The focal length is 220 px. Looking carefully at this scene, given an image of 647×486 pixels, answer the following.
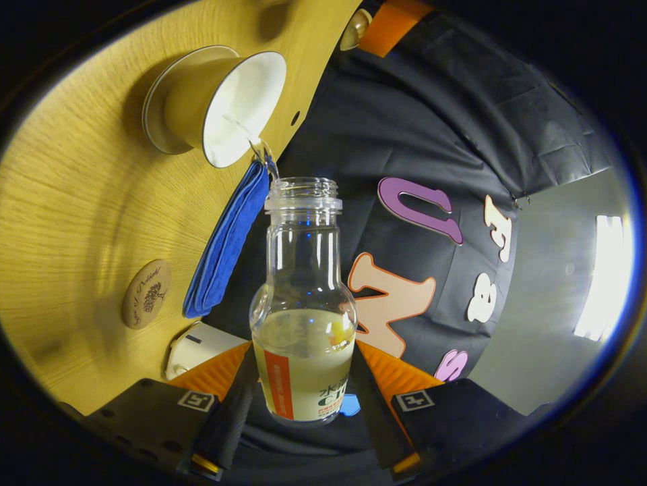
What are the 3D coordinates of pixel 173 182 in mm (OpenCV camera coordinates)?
(-156, -74, 179)

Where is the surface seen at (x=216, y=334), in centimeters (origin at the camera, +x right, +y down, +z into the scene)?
(-22.4, 22.0, 37.8)

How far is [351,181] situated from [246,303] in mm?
523

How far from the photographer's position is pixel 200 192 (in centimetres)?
25.1

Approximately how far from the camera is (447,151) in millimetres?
757

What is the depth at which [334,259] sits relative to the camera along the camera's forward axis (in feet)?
0.342

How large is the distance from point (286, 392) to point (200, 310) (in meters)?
0.380

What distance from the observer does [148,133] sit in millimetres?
87

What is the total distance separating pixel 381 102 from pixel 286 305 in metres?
0.940

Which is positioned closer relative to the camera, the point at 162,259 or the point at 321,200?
the point at 321,200

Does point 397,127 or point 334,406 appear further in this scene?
point 397,127

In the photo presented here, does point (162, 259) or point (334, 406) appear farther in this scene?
point (162, 259)

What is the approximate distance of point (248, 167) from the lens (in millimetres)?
390

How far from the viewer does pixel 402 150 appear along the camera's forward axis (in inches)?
28.67

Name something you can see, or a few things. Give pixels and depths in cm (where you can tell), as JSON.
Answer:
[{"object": "clear water bottle", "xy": [304, 304]}, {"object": "coaster", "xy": [145, 294], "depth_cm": 19.3}, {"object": "teacup", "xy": [226, 104]}]

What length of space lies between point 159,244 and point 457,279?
34.65 inches

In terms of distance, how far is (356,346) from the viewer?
0.124m

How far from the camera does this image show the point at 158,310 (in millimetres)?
238
